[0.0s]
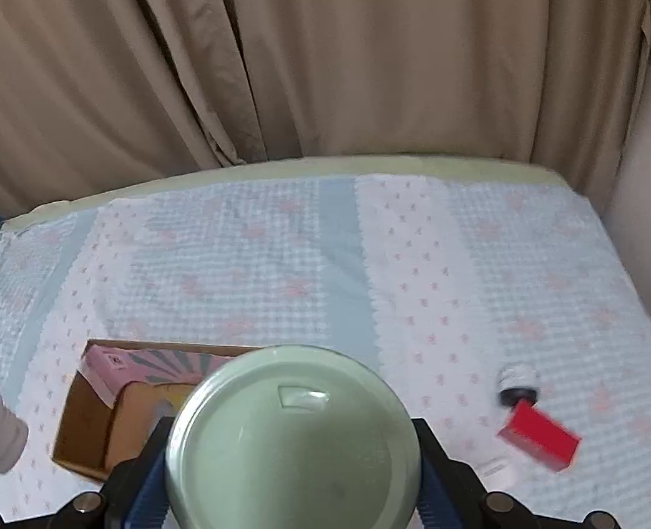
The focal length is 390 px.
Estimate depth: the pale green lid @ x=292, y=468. 8.2 cm
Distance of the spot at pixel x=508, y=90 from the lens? 69.7 cm
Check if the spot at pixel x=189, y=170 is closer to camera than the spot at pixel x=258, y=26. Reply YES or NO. NO
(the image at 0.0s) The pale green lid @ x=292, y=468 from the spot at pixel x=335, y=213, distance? 58.9 cm
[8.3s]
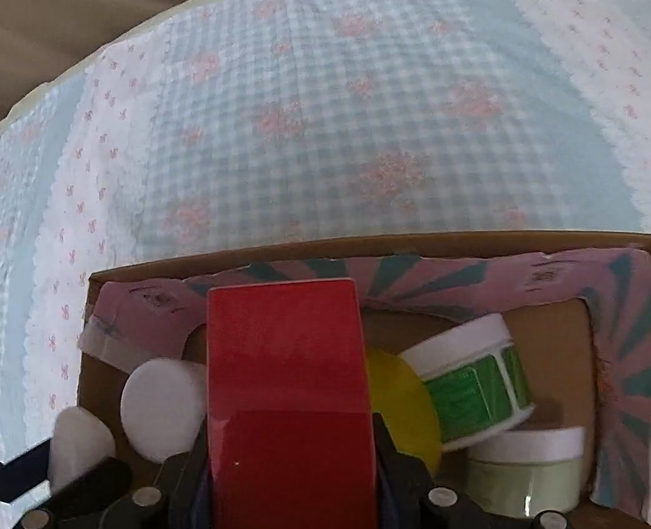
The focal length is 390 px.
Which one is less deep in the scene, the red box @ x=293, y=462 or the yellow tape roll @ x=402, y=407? The red box
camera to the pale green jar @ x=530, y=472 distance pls 14.1 cm
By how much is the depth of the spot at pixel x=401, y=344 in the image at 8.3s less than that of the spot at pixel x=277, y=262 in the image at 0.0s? 36.7 cm
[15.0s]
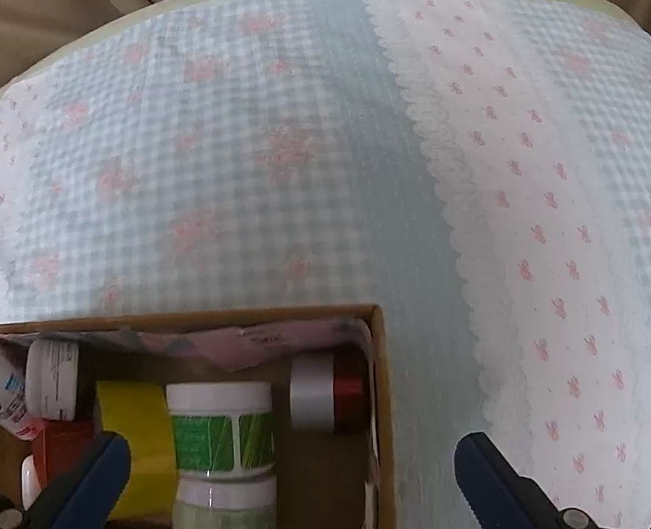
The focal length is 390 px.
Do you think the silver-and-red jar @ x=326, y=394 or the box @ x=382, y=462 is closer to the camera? The box
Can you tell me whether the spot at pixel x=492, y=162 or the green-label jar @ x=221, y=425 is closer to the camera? The green-label jar @ x=221, y=425
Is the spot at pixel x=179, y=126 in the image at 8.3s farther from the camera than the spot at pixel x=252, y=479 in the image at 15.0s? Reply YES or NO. YES
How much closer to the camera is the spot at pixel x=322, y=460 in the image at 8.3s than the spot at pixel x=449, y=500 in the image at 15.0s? 14.0 cm
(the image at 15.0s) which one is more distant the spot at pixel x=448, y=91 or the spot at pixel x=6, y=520 The spot at pixel x=448, y=91
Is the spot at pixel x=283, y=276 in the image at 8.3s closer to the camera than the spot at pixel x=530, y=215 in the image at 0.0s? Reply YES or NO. YES
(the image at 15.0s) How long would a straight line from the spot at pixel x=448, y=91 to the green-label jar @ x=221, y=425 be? 31.9 cm
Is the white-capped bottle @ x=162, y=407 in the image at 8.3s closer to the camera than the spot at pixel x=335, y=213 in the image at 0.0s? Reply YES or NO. YES
